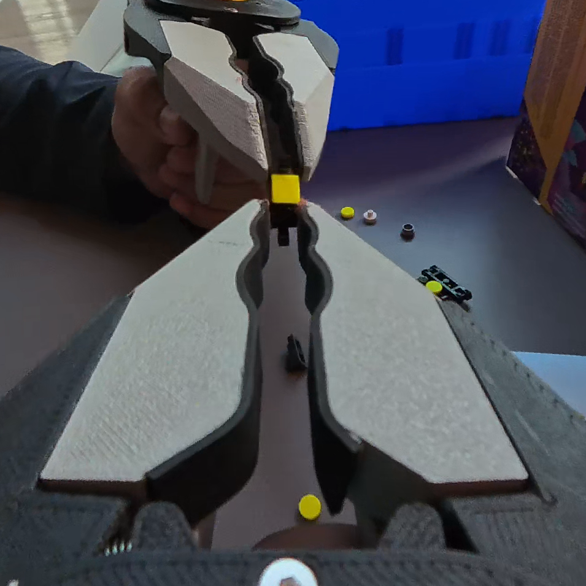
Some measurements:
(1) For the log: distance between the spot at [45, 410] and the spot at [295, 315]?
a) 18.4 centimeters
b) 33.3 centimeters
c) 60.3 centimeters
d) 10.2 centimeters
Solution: a
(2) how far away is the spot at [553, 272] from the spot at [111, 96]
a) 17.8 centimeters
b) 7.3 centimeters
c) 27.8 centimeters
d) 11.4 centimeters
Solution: c
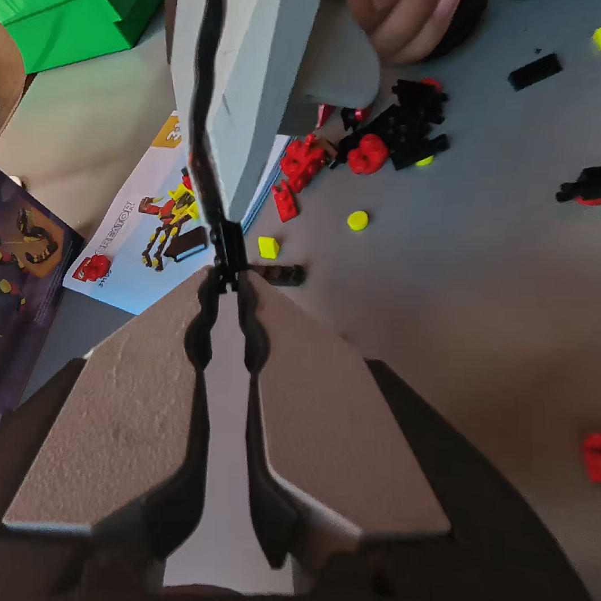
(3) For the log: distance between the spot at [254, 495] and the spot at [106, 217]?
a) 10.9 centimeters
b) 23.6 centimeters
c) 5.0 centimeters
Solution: b
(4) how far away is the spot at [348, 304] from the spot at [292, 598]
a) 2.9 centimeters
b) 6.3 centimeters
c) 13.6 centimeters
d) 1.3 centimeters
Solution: c
